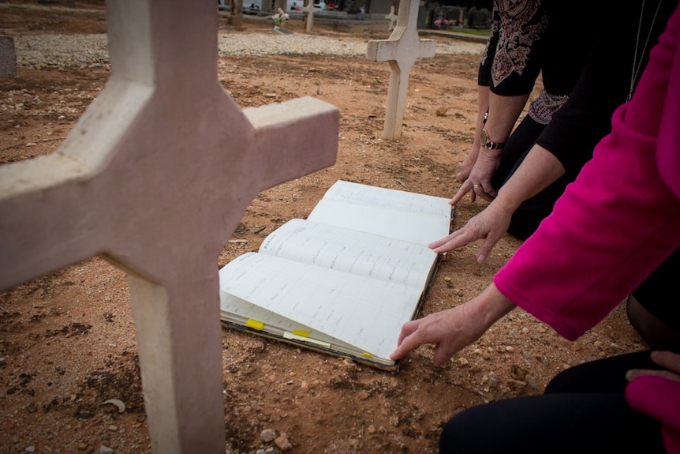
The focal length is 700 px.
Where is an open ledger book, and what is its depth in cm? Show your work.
Pixel: (341, 272)
Opposite edges: (227, 323), (451, 223)
Size in pixels = √((451 − 227)² + (323 − 223)²) = 245 px
Actual size ≈ 49.4 cm
Distance from the camera = focal length × actual size / size in pixels = 700 × 49.4 / 245 = 141.1 cm
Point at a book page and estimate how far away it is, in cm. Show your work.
Pixel: (325, 300)
Opposite edges: (221, 270), (407, 320)
Size in pixels = √((407 − 221)² + (320 − 270)²) = 193 px
Actual size ≈ 36.5 cm
Distance from the camera = focal length × actual size / size in pixels = 700 × 36.5 / 193 = 132.4 cm
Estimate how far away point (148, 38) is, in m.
0.753
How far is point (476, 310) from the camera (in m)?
0.975
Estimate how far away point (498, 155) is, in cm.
180.8
